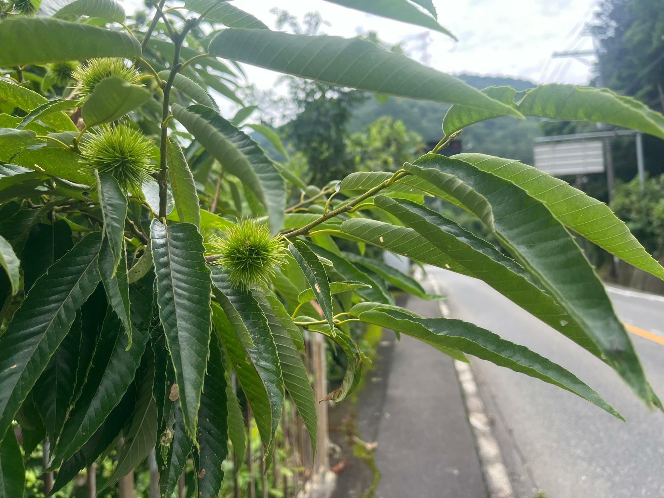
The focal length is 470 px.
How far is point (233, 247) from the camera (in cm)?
32.2
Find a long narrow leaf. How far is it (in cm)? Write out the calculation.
Position in the image: (348, 65)
Edges: (213, 38), (518, 113)
Size in pixels = √((518 − 213)² + (113 − 38)²) = 314 px
True size ≈ 14.9 cm
Distance = focal length × true size / size in pixels = 470 × 14.9 / 314 = 22.3 cm
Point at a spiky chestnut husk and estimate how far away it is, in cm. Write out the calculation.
Position in the image: (119, 155)
Edges: (85, 140), (155, 172)
Size in pixels = √((155 − 85)² + (172 − 140)²) = 77 px
True size ≈ 4.7 cm
Distance = focal length × true size / size in pixels = 470 × 4.7 / 77 = 28.7 cm
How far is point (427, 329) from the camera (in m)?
0.307
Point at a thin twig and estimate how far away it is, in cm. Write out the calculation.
Position in the image: (346, 205)
Edges: (286, 237), (407, 172)
Size in pixels = √((407 − 286)² + (237 − 172)²) = 137 px
True size ≈ 9.4 cm
Distance = focal length × true size / size in pixels = 470 × 9.4 / 137 = 32.2 cm
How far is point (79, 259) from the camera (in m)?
0.274
